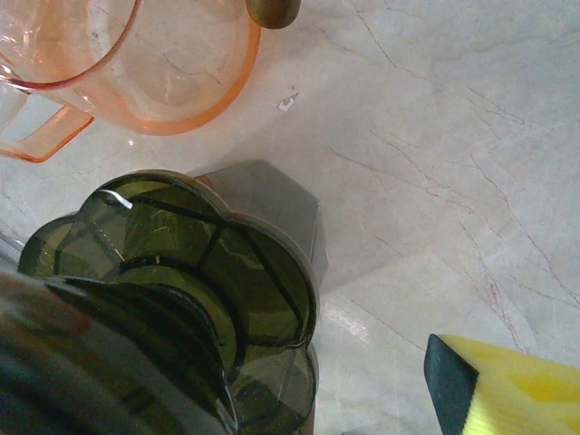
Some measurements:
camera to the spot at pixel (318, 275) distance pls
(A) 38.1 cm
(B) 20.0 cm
B
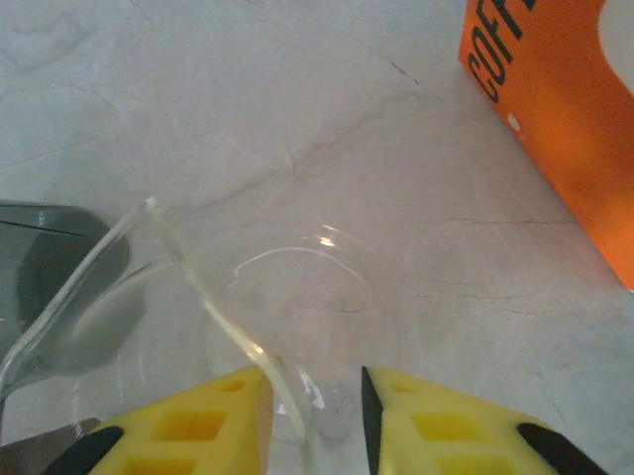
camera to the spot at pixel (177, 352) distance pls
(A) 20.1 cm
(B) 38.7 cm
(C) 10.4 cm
A
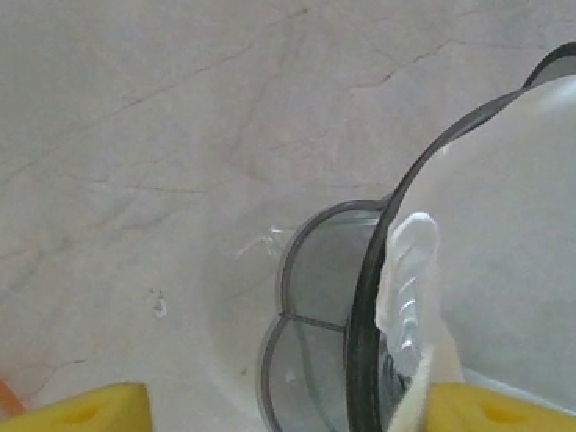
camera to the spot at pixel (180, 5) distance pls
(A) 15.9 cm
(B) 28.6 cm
B
